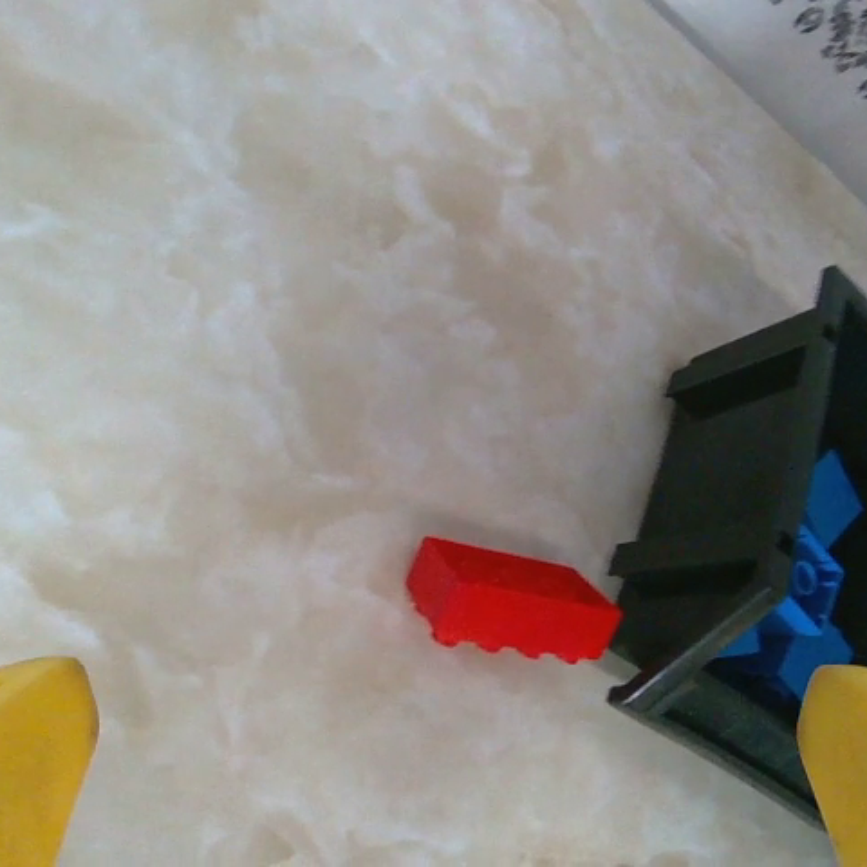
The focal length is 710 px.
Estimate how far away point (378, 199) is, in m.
0.272
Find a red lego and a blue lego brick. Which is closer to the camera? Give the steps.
Red lego: pixel (495, 600), depth ≈ 21.5 cm
Blue lego brick: pixel (833, 501), depth ≈ 31.1 cm
Comparison: 21.5 < 31.1
Closer: red lego
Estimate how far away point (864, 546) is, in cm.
32.1
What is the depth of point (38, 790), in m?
0.083
